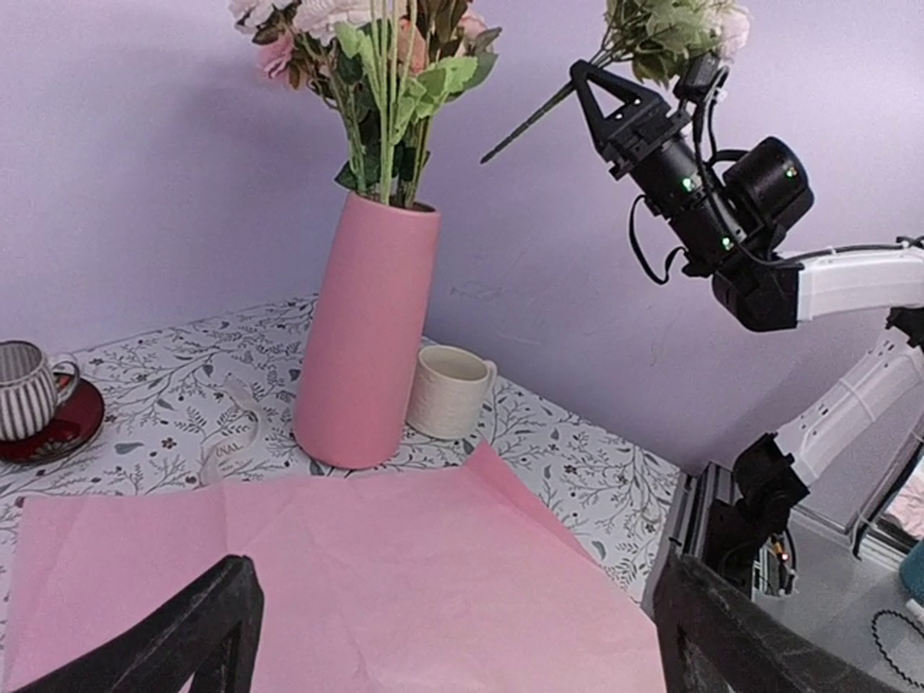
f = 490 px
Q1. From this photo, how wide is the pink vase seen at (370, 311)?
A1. About 104 millimeters.

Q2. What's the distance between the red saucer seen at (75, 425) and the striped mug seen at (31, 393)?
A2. About 71 millimeters.

